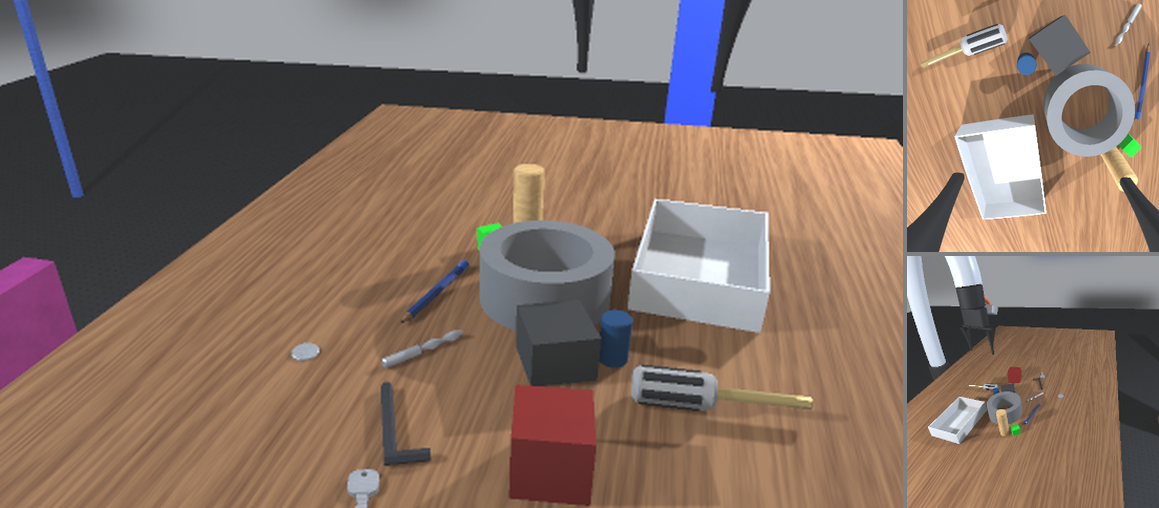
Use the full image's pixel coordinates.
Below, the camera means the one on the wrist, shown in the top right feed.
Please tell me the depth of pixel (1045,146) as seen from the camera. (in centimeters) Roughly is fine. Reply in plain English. It's about 33 centimeters away.
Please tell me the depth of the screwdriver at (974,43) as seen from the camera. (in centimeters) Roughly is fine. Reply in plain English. It's about 25 centimeters away.
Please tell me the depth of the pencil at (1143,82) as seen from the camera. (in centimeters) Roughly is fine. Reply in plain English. It's about 29 centimeters away.
